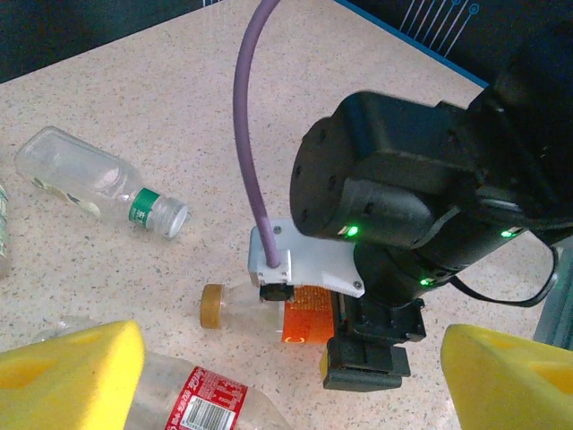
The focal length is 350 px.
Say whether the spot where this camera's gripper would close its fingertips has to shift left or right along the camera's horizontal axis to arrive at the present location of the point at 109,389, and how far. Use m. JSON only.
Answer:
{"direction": "left", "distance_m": 0.041}

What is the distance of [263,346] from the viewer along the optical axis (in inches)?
13.14

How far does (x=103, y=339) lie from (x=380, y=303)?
0.190 m

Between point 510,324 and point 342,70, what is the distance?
1.502 ft

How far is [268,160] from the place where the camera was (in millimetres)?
462

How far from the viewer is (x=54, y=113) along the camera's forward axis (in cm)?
44.2

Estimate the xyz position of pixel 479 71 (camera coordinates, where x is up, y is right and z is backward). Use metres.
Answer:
(0.282, 0.380, -0.680)

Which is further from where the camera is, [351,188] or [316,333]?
[316,333]

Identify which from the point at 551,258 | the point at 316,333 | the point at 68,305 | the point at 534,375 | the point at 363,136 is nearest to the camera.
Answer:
the point at 534,375

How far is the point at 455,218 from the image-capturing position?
17.3 cm

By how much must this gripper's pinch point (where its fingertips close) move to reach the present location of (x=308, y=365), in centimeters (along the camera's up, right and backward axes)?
(-11.0, 2.0, -23.8)

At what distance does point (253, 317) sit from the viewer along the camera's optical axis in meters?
0.317

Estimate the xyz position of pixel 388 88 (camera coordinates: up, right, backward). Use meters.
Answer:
(0.217, 0.175, -0.597)

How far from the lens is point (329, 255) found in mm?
227

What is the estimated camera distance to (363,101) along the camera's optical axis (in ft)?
0.460

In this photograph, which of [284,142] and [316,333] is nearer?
[316,333]

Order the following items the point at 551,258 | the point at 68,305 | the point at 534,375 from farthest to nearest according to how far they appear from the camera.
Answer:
the point at 551,258 → the point at 68,305 → the point at 534,375

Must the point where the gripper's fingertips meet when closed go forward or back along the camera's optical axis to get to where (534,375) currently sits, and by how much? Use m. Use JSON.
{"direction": "back", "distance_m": 0.029}

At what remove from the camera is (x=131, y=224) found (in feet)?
1.244

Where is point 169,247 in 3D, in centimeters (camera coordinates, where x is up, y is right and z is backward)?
(-3.5, -12.5, -37.2)

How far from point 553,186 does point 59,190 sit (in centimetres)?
38.1

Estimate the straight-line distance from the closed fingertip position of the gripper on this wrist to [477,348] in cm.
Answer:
4.5

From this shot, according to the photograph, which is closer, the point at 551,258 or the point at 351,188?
the point at 351,188

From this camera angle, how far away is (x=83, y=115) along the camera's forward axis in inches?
17.72

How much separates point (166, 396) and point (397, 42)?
0.711 meters

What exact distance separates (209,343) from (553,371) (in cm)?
30.0

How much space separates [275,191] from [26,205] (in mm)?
274
